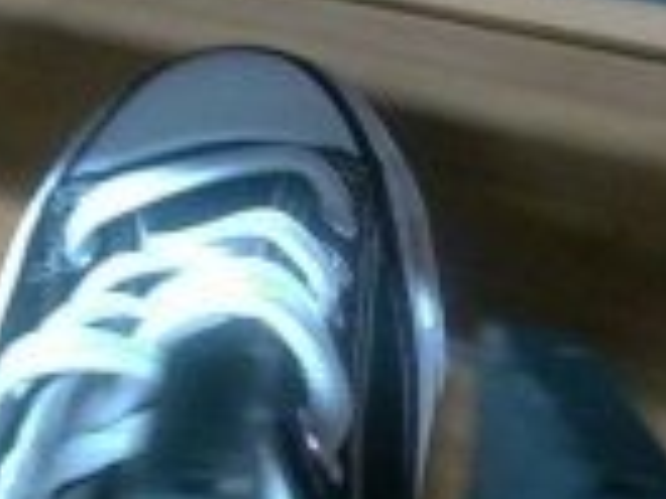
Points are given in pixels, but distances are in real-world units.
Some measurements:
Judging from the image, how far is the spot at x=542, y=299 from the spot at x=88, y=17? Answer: About 0.192 meters.
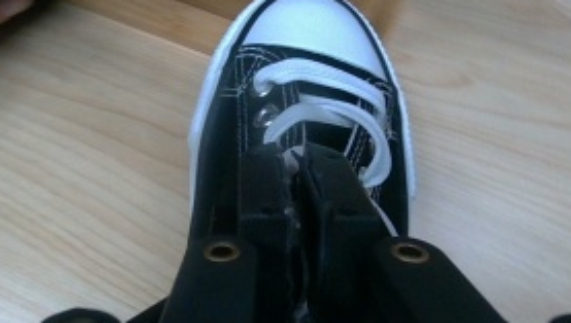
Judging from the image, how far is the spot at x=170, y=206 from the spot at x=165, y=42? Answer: About 0.098 meters.
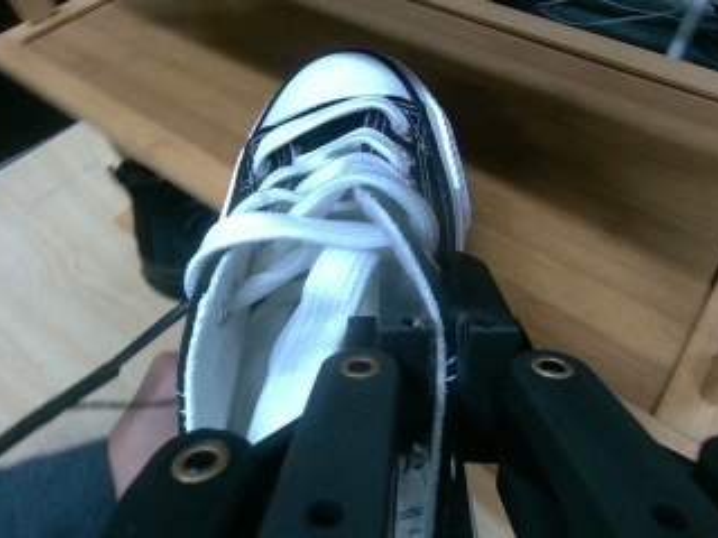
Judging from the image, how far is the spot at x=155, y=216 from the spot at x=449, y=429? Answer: About 0.323 meters.
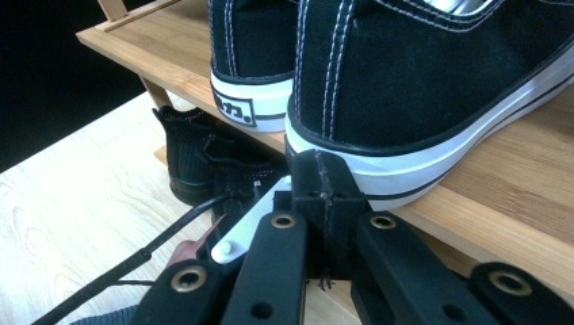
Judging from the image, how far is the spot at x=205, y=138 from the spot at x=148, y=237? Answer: About 0.147 meters.
